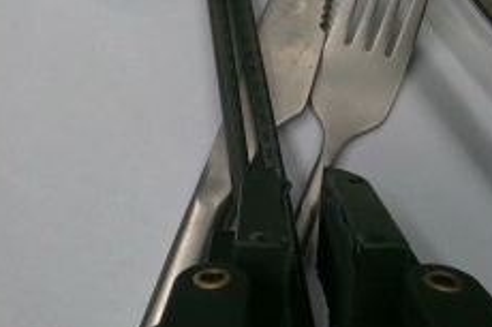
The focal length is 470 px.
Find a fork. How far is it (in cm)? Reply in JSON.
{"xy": [375, 52], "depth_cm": 12.9}
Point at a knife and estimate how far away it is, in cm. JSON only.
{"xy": [294, 20], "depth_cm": 13.5}
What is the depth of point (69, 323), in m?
0.118
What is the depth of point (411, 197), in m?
0.121
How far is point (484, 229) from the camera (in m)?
0.117
